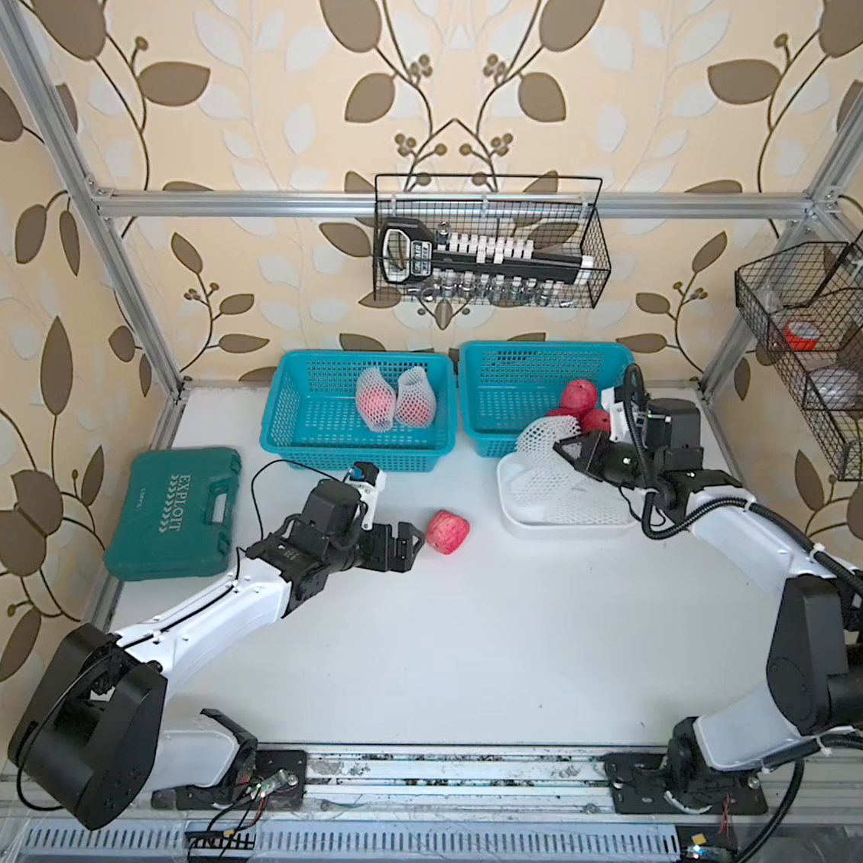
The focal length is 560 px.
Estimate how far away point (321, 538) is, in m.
0.662
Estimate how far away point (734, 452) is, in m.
1.176
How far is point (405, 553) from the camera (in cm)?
76.3
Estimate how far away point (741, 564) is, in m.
0.564
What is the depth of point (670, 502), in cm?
67.0
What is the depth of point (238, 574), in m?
0.572
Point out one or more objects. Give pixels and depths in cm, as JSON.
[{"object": "green plastic tool case", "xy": [176, 517], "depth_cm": 96.5}]
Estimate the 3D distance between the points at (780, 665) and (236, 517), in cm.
83.7
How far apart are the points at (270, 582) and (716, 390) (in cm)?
108.6
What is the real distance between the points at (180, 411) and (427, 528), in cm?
61.7
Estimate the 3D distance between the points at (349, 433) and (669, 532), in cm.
67.7
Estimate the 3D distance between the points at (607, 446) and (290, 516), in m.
0.450
